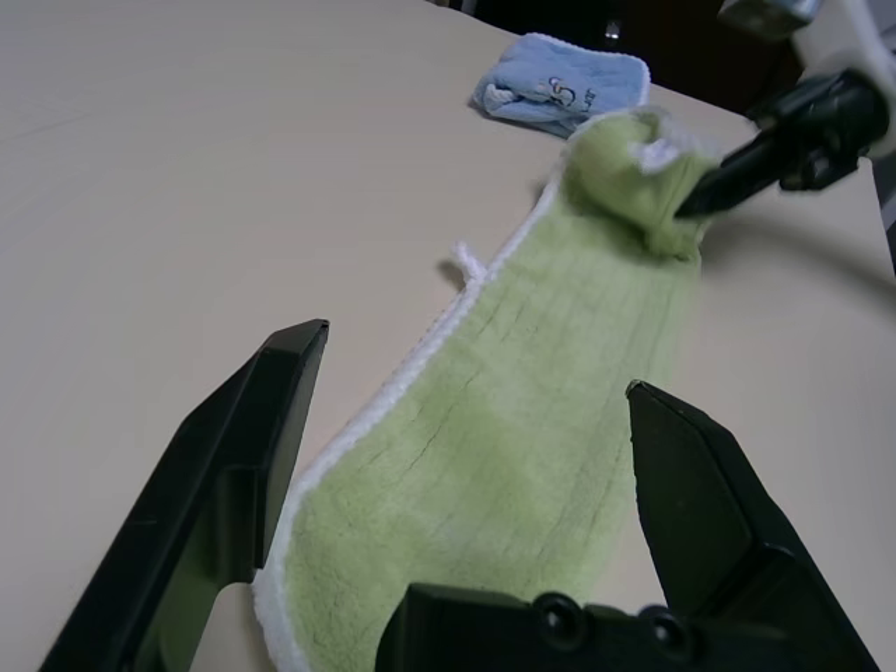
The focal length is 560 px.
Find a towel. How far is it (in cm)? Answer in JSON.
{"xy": [483, 475], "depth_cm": 21.9}
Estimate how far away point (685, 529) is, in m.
0.096
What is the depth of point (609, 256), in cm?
33.9
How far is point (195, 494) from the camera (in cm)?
7.1
